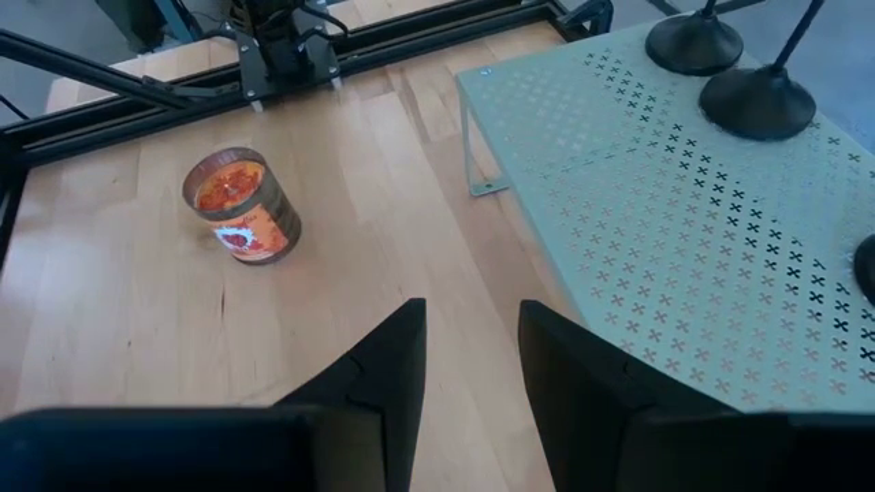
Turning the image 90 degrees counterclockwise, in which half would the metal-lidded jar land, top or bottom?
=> bottom
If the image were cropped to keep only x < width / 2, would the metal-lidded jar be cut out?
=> no
